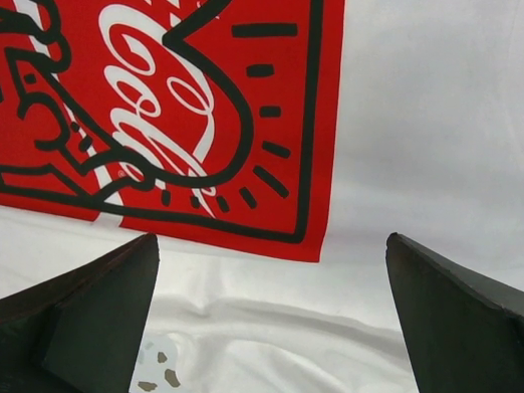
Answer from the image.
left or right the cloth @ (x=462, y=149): Right.
